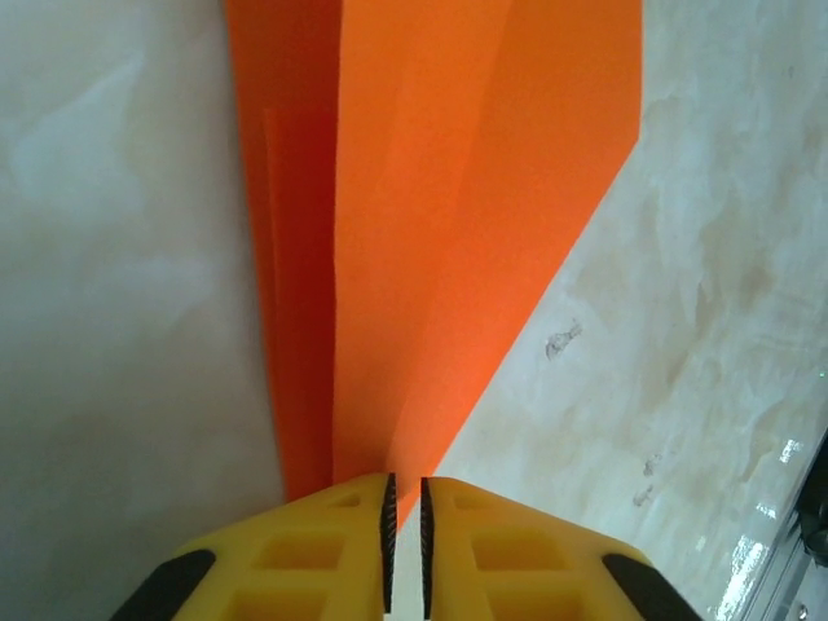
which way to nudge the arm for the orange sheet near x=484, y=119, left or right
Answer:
Right.
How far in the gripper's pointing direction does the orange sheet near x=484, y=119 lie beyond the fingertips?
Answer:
1.4 inches.
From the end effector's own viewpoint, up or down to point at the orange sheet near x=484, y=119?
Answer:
Up.
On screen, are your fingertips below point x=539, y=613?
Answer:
No.
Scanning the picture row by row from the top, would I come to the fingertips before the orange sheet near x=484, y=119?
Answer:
No.
